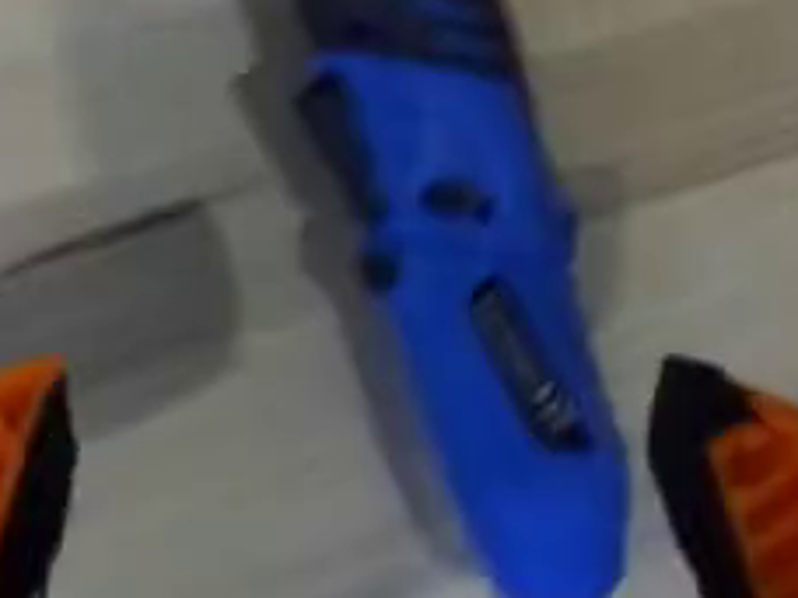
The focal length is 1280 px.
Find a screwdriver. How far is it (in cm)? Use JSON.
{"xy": [432, 386], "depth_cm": 30.1}
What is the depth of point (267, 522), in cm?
32.9
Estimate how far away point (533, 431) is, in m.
0.300
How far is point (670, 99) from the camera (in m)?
0.342
